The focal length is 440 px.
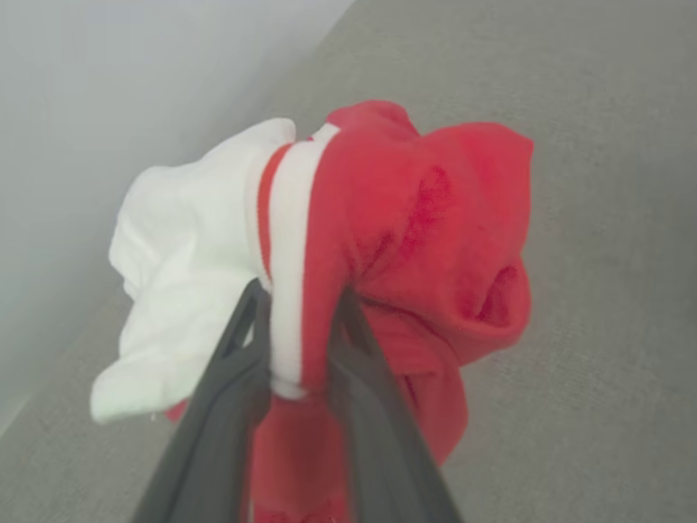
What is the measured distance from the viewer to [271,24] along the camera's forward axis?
1.782ft

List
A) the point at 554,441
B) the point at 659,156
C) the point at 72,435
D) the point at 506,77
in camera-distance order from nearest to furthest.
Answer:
the point at 554,441 → the point at 72,435 → the point at 659,156 → the point at 506,77

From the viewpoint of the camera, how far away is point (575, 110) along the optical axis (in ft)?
1.343

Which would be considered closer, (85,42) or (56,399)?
(56,399)

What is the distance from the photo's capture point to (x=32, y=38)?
0.339 metres

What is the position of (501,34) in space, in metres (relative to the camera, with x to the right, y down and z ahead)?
(0.162, -0.240, 0.475)

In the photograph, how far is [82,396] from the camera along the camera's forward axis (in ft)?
1.036

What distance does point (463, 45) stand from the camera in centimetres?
46.3

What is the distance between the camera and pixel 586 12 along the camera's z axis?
48.2 centimetres

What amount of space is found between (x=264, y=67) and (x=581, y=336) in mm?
480

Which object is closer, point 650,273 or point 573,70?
point 650,273

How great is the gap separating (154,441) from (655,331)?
0.336 meters

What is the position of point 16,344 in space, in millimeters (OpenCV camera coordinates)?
(-366, 92, 458)

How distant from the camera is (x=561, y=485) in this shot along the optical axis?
0.253m

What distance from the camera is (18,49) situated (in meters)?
0.334

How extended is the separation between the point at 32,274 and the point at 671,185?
1.943 feet

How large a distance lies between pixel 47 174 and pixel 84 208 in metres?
0.057

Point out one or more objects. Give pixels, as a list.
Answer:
- bunched garment (408, 218)
